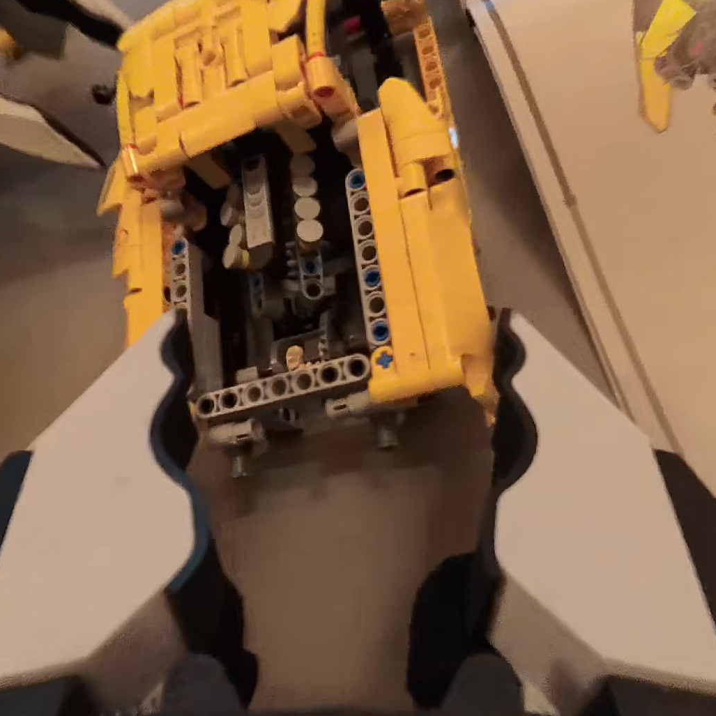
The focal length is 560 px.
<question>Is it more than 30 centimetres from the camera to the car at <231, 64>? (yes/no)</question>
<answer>no</answer>
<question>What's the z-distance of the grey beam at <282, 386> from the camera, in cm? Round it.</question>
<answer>about 16 centimetres</answer>
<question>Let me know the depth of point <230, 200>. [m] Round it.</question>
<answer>about 0.18 metres</answer>
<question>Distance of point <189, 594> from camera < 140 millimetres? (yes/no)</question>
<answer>yes</answer>
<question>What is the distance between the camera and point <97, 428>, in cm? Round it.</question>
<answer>about 9 centimetres</answer>
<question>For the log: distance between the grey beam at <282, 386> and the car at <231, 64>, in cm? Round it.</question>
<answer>about 9 centimetres</answer>
